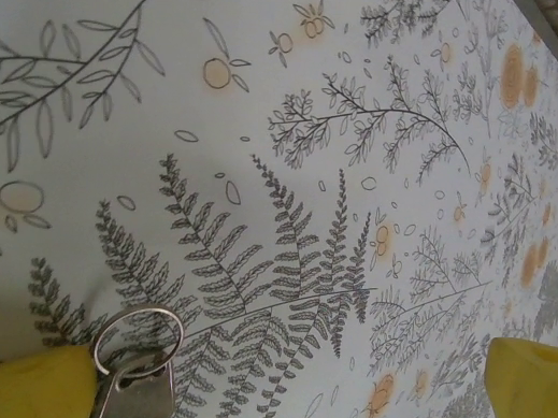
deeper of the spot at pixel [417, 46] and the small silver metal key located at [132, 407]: The spot at pixel [417, 46]
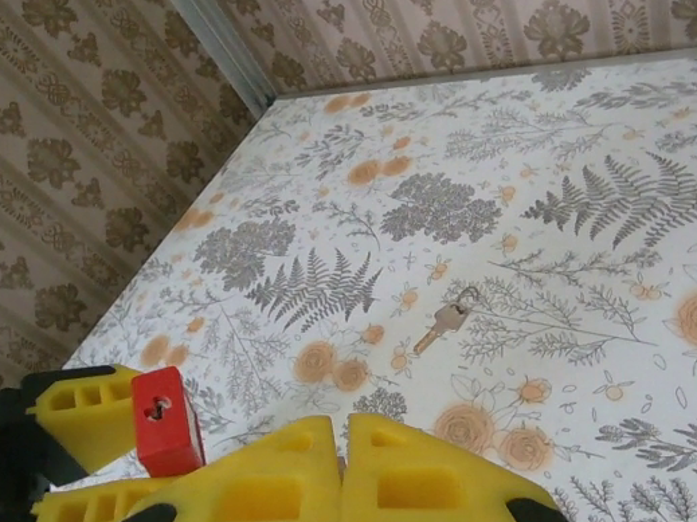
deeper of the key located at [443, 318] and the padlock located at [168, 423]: The key
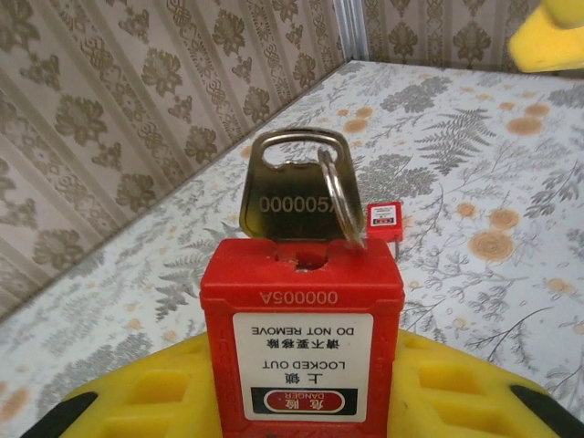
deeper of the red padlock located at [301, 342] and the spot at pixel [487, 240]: The spot at pixel [487, 240]
